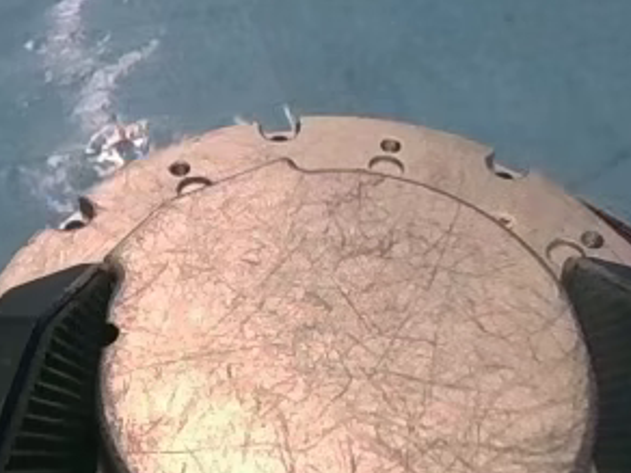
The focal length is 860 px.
Question: The lid at (x=340, y=392) is how far from the camera? (in m)
Answer: 0.091m

Question: The spot at (x=463, y=322) is how far from the camera? (in m)
Answer: 0.098m

Question: The spot at (x=487, y=422) is how far from the camera? (in m)
Answer: 0.090m

Question: The spot at (x=122, y=389) is how far from the camera? (in m)
Answer: 0.092m

Question: The spot at (x=521, y=461) is how far from the camera? (in m)
Answer: 0.088m

Question: The spot at (x=603, y=117) is how far from the camera? (in m)
Answer: 0.199m

Question: How far back from the lens is the spot at (x=165, y=260)? (in m)
Answer: 0.104m

